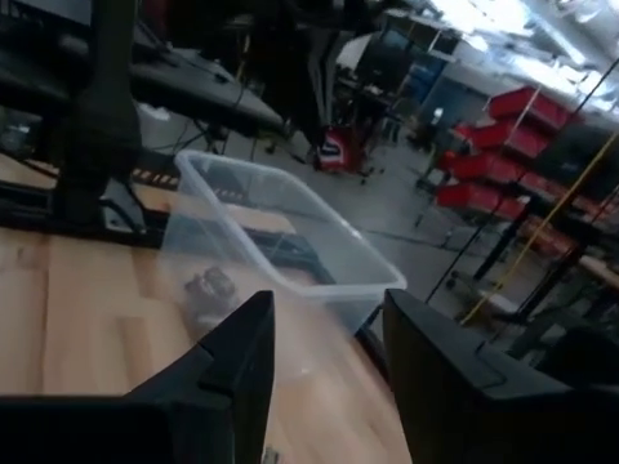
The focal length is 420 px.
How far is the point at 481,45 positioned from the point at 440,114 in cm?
90.3

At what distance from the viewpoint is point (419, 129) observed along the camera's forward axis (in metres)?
5.185

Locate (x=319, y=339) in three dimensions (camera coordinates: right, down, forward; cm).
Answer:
(0.9, 11.1, 43.2)

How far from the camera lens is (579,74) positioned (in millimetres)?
4620

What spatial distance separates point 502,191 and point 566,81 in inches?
69.39

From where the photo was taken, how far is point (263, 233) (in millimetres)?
601

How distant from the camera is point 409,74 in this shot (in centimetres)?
509.4

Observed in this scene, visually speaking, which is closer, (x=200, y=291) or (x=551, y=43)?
(x=200, y=291)

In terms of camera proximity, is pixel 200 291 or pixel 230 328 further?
pixel 200 291

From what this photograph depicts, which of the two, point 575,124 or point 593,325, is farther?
point 575,124

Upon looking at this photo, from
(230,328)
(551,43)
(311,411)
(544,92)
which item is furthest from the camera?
(551,43)

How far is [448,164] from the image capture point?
4419mm

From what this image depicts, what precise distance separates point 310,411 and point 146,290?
22.6 centimetres

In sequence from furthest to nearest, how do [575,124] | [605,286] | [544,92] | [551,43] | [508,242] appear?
[551,43]
[544,92]
[508,242]
[575,124]
[605,286]

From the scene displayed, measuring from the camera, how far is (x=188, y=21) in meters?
0.221

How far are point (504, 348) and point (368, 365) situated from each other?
248.2 cm

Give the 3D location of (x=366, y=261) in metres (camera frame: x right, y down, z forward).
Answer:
(0.064, 0.033, 0.482)

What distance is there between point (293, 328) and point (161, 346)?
13.8 cm

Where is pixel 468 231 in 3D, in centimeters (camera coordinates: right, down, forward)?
(161.6, -0.4, 440.6)

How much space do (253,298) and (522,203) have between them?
4.017m

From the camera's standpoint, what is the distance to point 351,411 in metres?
0.464

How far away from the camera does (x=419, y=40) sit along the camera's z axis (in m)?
5.110

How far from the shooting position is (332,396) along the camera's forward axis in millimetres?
471
